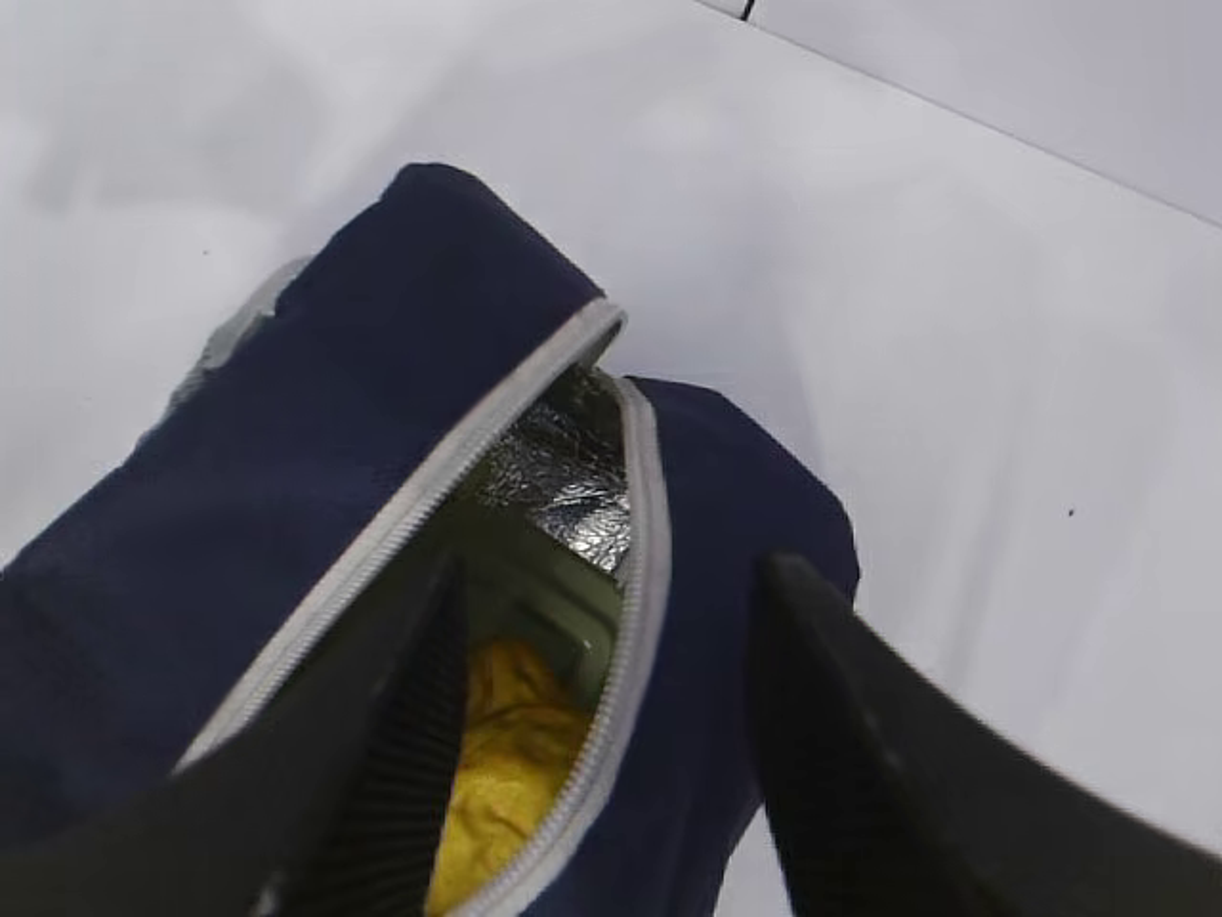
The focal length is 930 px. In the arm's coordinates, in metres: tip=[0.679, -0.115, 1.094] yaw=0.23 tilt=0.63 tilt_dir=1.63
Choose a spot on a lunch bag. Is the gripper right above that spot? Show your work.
Lunch bag: pixel (342, 419)
Going straight down, the gripper lands at: (515, 615)
Gap right in the picture ≈ -0.043 m
Gap up in the picture ≈ 0.038 m
Picture right, in the arm's axes = (cos(yaw), sin(yaw)) = (cos(0.23), sin(0.23)) = (0.974, 0.228)
Picture up, in the arm's axes = (-sin(yaw), cos(yaw)) = (-0.228, 0.974)
Move = gap right × picture right + gap up × picture up = -0.043 × (0.974, 0.228) + 0.038 × (-0.228, 0.974) = (-0.051, 0.027) m
Target = tip + move = (0.679, -0.115) + (-0.051, 0.027) = (0.628, -0.088) m
Length of the move = √((-0.051)² + 0.027²) = 0.058 m
Lined up (within 0.02 m)? 0.058 ≥ 0.02, so no
